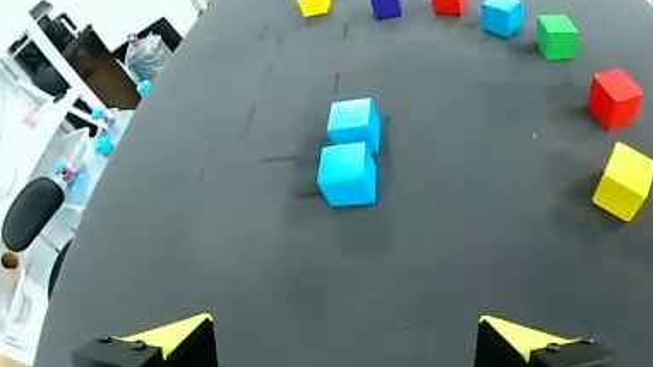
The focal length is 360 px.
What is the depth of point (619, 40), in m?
0.255
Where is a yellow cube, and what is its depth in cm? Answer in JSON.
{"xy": [623, 191], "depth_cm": 16.1}
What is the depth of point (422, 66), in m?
0.303
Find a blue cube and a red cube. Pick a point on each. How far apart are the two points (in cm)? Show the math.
Blue cube: pixel (348, 168), depth ≈ 22.2 cm
Red cube: pixel (614, 95), depth ≈ 19.0 cm
Gap across the image ≈ 18.9 cm
Depth gap = 22.2 - 19.0 = 3.2 cm
Total distance = √(gap across the image² + depth gap²) = √(18.9² + 3.2²) = 19.2 cm
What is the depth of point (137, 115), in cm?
42.2
